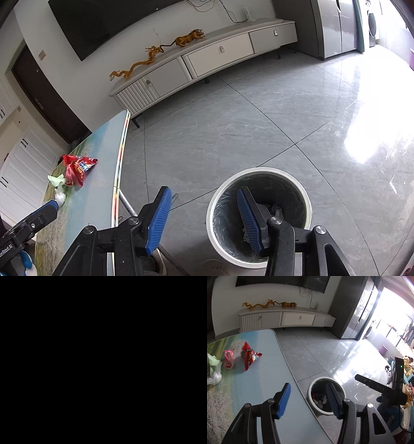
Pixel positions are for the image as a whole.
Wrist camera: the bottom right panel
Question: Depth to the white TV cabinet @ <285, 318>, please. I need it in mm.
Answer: Around 1107 mm.

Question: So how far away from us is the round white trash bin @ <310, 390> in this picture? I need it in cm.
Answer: Depth: 43.4 cm.

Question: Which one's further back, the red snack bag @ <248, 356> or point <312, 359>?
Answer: Point <312, 359>.

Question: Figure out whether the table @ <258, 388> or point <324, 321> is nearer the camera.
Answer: Closer: the table @ <258, 388>

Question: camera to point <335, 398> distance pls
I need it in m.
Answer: Roughly 0.080 m from the viewpoint.

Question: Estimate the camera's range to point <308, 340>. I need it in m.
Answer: I'd estimate 1.323 m.

